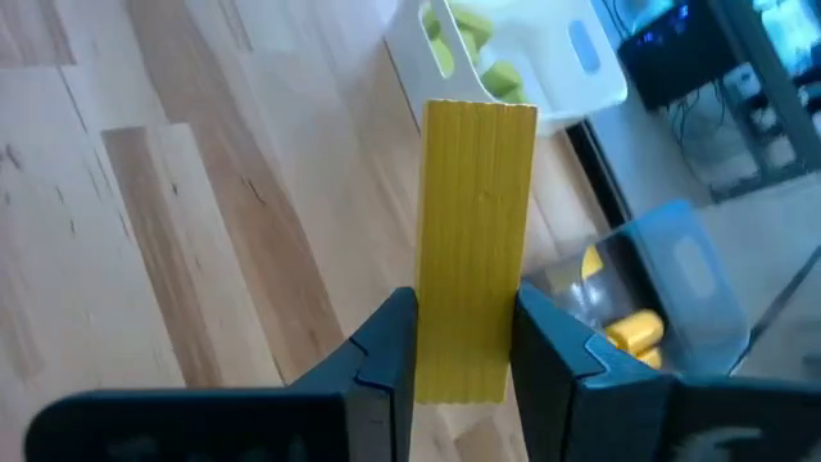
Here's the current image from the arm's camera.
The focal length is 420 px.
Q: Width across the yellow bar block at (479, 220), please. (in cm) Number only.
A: 2.4
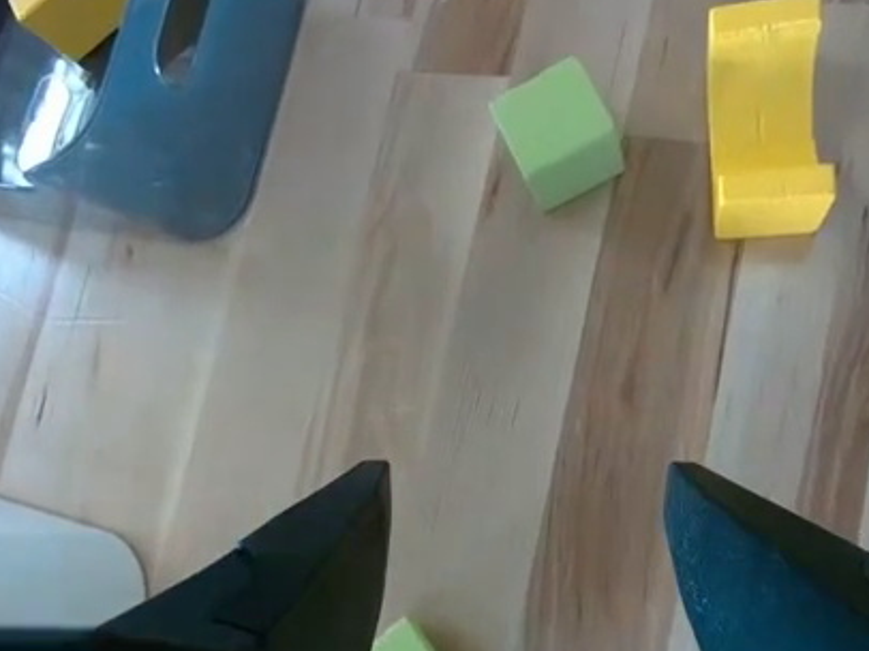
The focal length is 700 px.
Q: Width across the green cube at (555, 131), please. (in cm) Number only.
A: 3.2
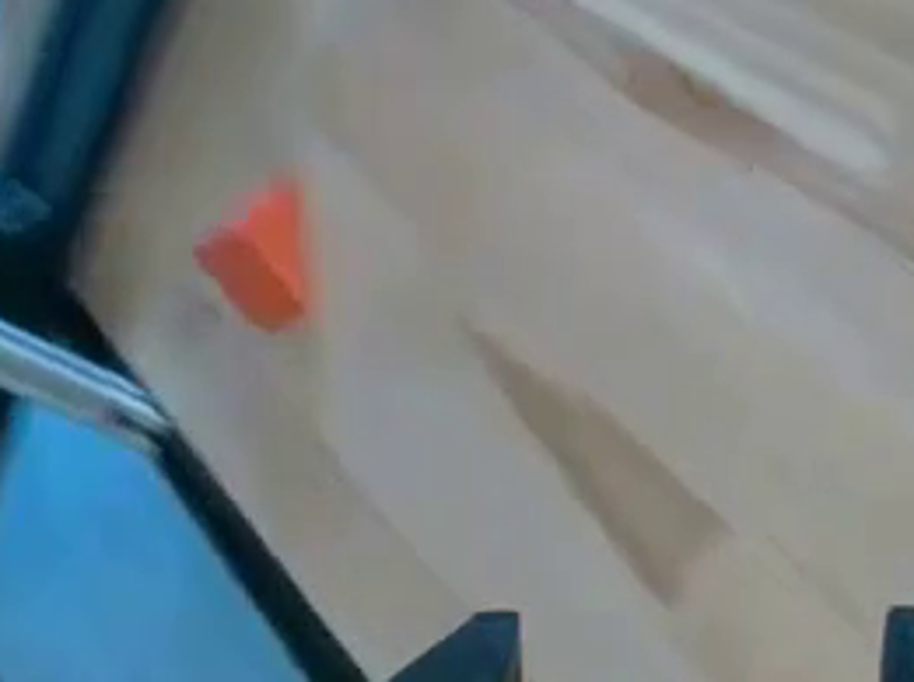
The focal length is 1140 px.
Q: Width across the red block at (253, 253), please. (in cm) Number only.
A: 3.8
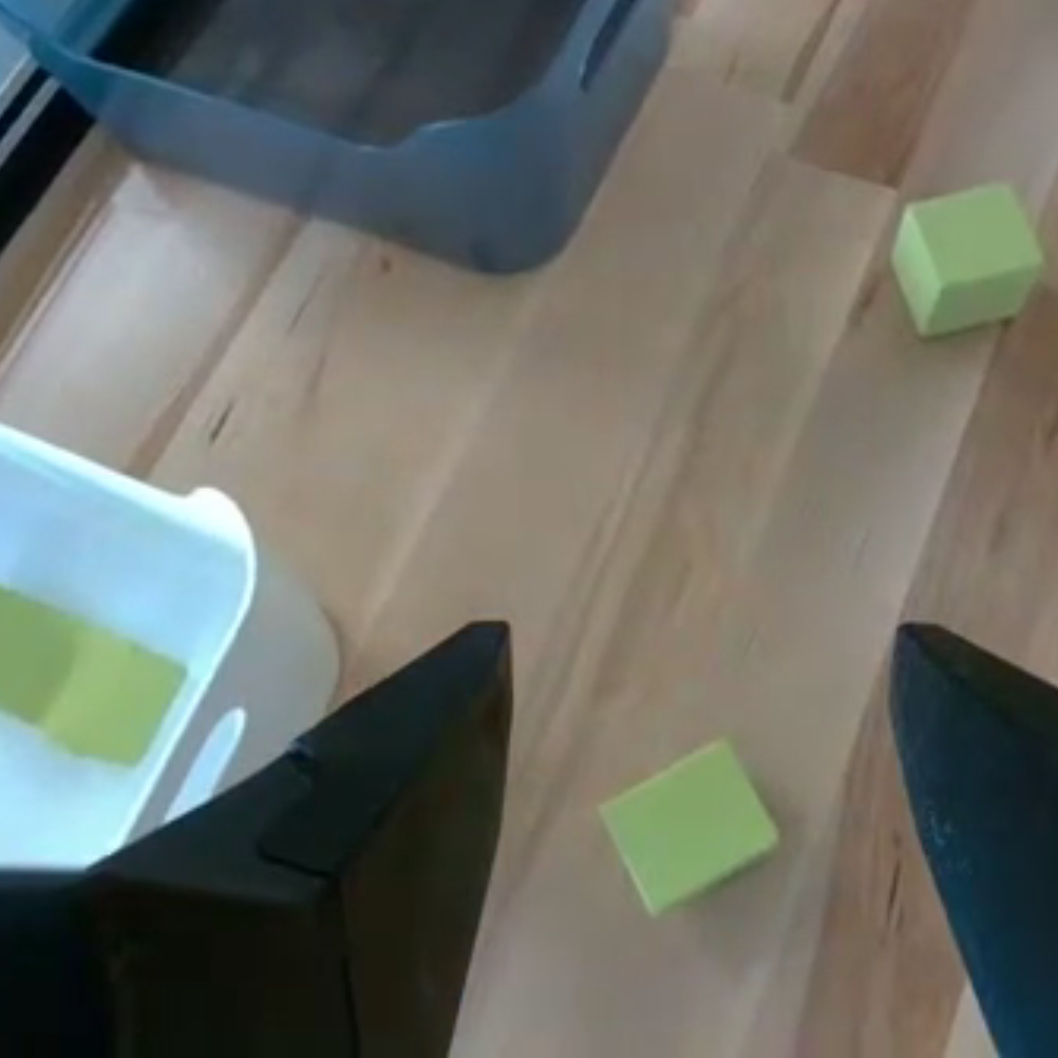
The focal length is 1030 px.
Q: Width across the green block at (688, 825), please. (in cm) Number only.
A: 3.7
